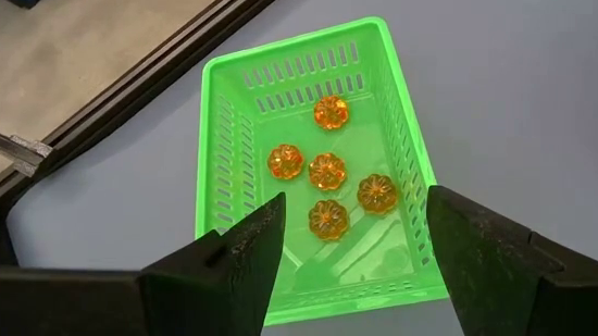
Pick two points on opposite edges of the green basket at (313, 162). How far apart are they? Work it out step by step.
Real span ≈ 11.4 cm
Edge pixels: (197, 190), (426, 154)
Span in the image = √((426 - 197)² + (190 - 154)²) = 232 px
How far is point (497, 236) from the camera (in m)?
0.07
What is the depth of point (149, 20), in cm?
161.9
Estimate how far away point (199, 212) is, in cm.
17.5
